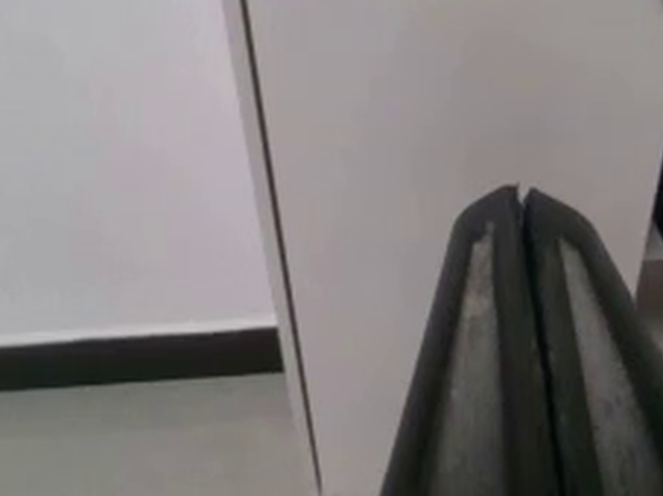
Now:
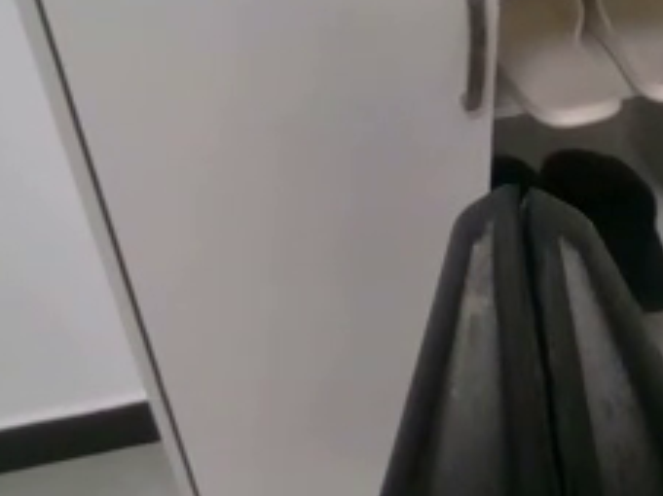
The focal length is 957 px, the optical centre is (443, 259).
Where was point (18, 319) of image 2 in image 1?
[154, 223]
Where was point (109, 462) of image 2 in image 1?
[232, 388]
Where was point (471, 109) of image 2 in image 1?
out of view
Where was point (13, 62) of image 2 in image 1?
out of view
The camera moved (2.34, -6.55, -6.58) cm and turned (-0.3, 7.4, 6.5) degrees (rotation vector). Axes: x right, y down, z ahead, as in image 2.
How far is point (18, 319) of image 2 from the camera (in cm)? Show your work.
Match in image 1: (154, 223)
Lens distortion: small
Corrected for the turn = (154, 223) rotated by (0.3, -7.4, -6.5) degrees = (10, 258)
Shift in y = 258 − 319 = -61 px
Pixels from centre = 258 − 259 = -1 px
Depth = (focal length × move down − pixels from centre × move ahead) / shift = (957 × (-6.55) − (-1) × (-6.58)) / (-61) = (-6268.35 − 6.58) / (-61) = -6274.93 / (-61) = 102.9 cm
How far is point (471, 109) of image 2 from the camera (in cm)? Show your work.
Match in image 1: out of view, so can't triangulate
Depth by eye ≈ 61.4 cm
